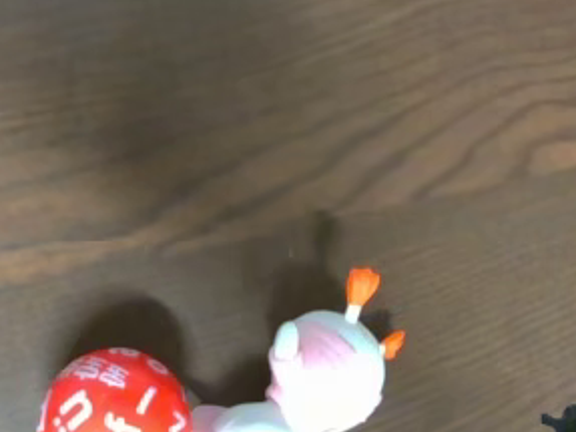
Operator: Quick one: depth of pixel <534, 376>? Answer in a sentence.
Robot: The camera is separated from pixel <534, 376> by 37.5 centimetres.
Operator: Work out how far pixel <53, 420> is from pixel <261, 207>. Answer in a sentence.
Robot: The estimated distance from pixel <261, 207> to pixel <53, 420> is 15.2 centimetres.
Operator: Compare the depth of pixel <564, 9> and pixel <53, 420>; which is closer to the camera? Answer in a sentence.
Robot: When pixel <564, 9> and pixel <53, 420> are compared by distance to the camera, the closer is pixel <53, 420>.
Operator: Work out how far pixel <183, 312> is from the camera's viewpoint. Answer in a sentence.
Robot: The distance from the camera to pixel <183, 312> is 32.3 centimetres.
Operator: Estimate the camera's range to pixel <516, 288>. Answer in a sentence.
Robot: From where the picture was taken, pixel <516, 288> is about 38.3 centimetres away.
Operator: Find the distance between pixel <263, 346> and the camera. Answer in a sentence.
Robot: Relative to the camera, pixel <263, 346> sits at a depth of 33.2 centimetres.
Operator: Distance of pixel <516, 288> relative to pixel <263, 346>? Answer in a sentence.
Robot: Pixel <263, 346> and pixel <516, 288> are 15.4 centimetres apart.
